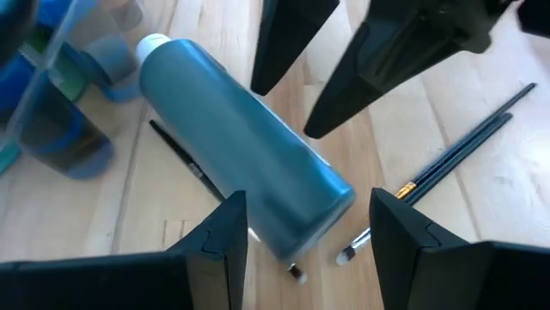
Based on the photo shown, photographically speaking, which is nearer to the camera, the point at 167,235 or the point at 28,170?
the point at 167,235

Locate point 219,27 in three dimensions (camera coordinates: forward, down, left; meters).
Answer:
(0.239, -0.112, 0.049)

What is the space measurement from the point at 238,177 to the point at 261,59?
73 millimetres

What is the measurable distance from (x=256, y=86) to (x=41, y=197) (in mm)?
148

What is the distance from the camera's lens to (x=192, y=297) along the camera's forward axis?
1.52 inches

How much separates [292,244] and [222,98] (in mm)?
79

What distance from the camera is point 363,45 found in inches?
4.17

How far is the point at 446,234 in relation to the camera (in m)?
0.065

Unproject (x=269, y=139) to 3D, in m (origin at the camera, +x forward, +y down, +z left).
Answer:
(0.127, -0.008, 0.003)

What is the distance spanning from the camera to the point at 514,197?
0.529 ft

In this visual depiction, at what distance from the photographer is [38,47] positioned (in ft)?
0.502

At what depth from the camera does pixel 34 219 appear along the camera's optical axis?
16.2 centimetres

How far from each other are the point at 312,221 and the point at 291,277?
0.049 m

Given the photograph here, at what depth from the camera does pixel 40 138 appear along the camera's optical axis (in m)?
0.140

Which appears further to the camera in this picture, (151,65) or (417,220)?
(151,65)

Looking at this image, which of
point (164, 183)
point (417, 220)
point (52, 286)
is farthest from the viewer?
point (164, 183)

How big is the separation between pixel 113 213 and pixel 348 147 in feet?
0.487

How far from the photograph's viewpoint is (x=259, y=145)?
0.125 meters

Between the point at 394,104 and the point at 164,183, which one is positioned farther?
the point at 394,104

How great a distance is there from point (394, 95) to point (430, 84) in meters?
0.030

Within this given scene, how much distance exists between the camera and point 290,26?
15.7 centimetres

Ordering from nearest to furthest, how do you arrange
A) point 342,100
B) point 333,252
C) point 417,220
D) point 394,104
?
point 417,220 < point 342,100 < point 333,252 < point 394,104

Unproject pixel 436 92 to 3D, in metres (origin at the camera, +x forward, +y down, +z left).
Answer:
(0.199, -0.047, -0.116)
